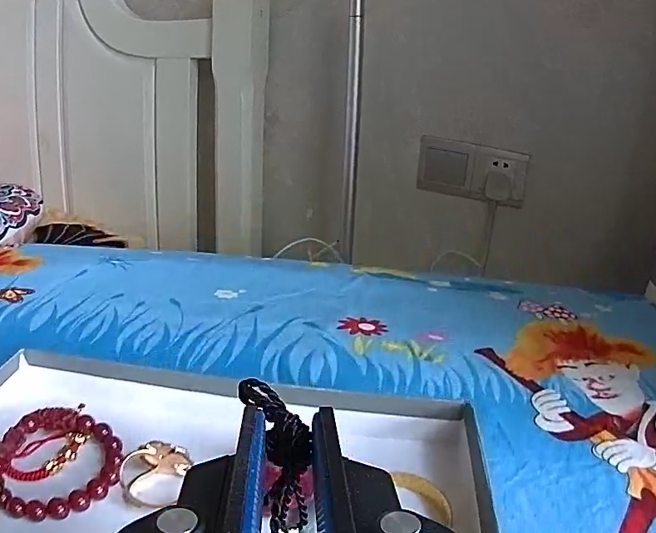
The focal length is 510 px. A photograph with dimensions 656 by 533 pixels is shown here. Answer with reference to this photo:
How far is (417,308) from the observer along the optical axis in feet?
1.504

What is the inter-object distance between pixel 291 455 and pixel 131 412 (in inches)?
8.18

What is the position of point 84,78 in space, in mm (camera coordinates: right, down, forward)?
(-464, -374, 869)

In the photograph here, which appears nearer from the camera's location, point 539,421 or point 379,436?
point 379,436

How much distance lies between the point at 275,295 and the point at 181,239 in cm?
52.3

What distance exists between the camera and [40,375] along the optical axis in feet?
0.960

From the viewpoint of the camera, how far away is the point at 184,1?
81.5cm

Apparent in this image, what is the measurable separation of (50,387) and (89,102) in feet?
2.526

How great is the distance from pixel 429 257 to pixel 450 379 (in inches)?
20.12

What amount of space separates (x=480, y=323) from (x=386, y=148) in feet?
1.458

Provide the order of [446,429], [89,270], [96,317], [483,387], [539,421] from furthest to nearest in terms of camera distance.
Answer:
[89,270], [96,317], [483,387], [539,421], [446,429]

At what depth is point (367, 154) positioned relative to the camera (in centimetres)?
82.5

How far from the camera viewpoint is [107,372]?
0.294 metres

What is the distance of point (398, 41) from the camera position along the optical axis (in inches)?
29.44

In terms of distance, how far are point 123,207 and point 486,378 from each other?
2.622ft

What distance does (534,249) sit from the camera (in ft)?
2.614

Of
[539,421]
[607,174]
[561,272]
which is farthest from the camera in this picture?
[561,272]

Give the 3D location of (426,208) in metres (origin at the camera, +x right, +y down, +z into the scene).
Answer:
(0.161, -0.096, 0.827)

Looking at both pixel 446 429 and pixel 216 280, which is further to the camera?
pixel 216 280

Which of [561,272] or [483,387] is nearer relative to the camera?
[483,387]

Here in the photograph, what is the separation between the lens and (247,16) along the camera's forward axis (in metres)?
0.729

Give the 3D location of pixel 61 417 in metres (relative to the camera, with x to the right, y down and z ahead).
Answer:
(-0.154, 0.087, 0.259)

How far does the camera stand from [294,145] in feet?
2.804
